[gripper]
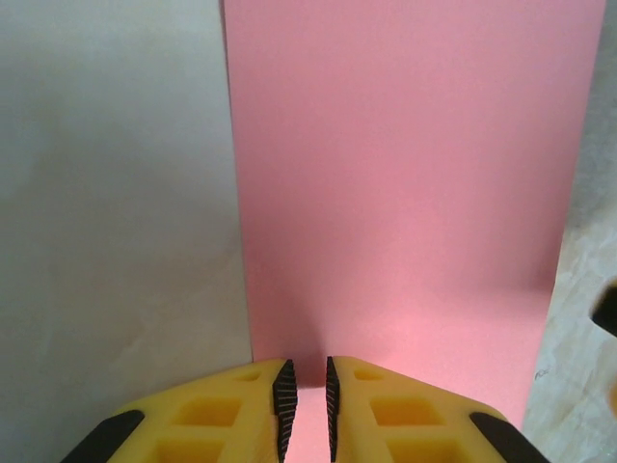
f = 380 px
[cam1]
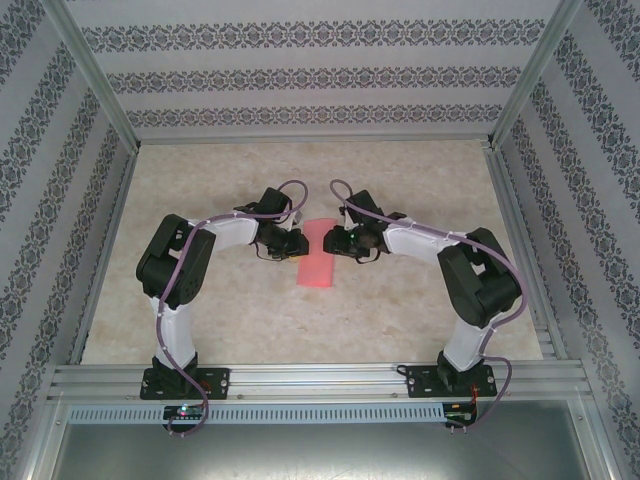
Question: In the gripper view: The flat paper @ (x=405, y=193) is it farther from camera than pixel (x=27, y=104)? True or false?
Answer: true

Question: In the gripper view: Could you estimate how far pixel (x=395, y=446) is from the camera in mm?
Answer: 57mm

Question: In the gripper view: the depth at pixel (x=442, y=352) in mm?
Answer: 125mm

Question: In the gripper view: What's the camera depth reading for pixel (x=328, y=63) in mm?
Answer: 75mm

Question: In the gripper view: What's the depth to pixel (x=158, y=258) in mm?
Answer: 68mm

